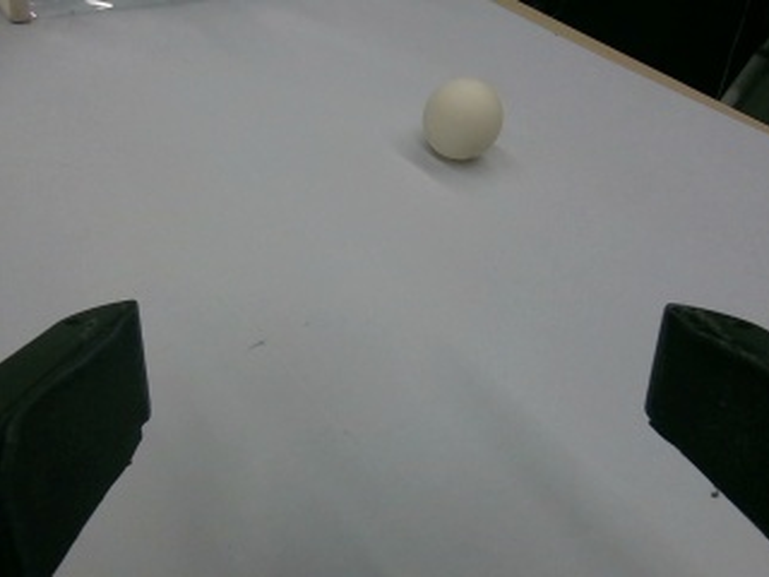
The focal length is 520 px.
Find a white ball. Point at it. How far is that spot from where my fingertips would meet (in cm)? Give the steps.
Where the fingertips would meet: at (393, 318), depth ~ 11.2 cm
White ball: at (465, 102), depth ~ 24.9 cm
Ahead = object depth - fingertip depth = 24.9 - 11.2 = 13.7 cm
Right of the fingertips ~ 4.5 cm
Down from the fingertips ~ -9.5 cm
Distance = sqrt(ahead**2 + right**2 + down**2) = sqrt(13.7**2 + 4.5**2 + (-9.5)**2) = 17.3 cm
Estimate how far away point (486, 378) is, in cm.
18.0
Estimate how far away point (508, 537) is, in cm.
14.4
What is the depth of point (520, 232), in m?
0.239
